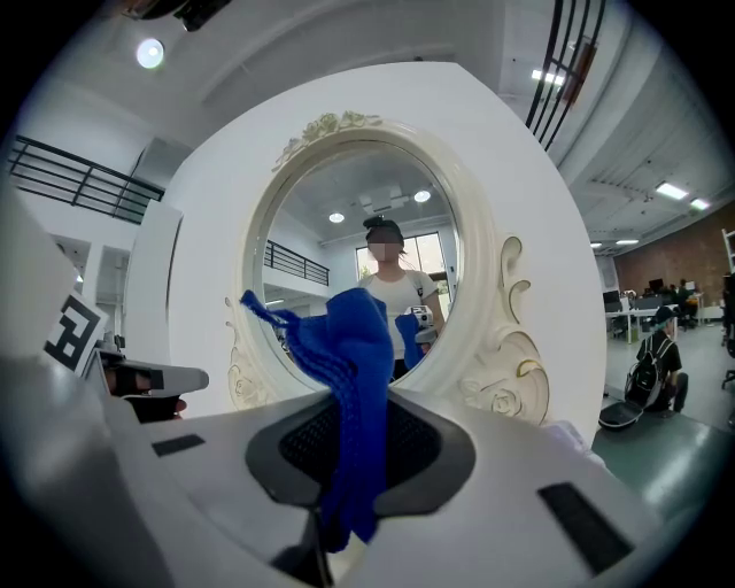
(1) What's the distance to the cloth at [350, 369] from the camera position?
Solution: 0.085 m.
(2) What's the distance to the surface at [368, 455] from the camera position?
Solution: 0.069 m.
(3) What's the distance to the surface at [244, 400] from the camera position?
Solution: 0.321 m.
(4) What's the distance to the surface at [256, 374] from the camera position?
Solution: 0.316 m.
(5) What's the distance to the surface at [467, 234] from the camera position?
Solution: 0.211 m.
(6) What's the distance to the surface at [263, 366] from the camera position?
Solution: 0.313 m.
(7) what is distance of the surface at [505, 409] to the camera
Solution: 0.176 m.
